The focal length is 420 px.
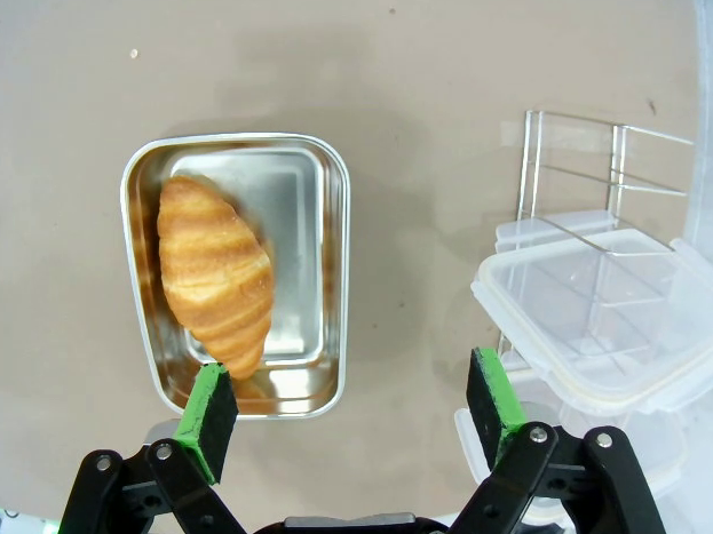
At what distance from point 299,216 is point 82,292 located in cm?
18.0

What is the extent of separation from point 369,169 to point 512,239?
0.122 m

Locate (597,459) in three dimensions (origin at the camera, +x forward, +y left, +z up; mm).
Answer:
(78, -56, -44)

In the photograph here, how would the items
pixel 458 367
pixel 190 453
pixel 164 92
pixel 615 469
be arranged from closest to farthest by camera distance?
pixel 615 469 → pixel 190 453 → pixel 164 92 → pixel 458 367

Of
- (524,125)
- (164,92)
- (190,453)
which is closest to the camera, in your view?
(190,453)

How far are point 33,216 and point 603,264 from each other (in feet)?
1.562

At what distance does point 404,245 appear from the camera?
0.295m

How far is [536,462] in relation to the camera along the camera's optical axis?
80 mm

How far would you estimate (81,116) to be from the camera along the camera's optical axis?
0.769 feet

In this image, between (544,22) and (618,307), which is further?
(618,307)

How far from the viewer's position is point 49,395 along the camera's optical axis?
0.291 metres

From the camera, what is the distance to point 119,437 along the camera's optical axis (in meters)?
0.312

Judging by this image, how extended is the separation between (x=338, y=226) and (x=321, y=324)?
7.4cm

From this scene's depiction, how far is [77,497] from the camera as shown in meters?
0.069

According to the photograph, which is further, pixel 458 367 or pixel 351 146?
pixel 458 367

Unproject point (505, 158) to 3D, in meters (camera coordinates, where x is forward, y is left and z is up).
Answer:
(0.287, -0.109, 0.081)

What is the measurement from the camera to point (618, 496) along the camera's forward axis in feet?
0.216

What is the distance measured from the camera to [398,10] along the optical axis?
0.807 ft

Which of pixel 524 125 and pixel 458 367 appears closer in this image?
pixel 524 125

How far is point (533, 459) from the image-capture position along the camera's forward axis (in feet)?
0.268

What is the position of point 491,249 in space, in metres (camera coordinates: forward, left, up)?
(0.307, -0.103, 0.013)

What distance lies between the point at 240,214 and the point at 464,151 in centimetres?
16.1

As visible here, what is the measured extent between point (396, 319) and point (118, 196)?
0.733 feet
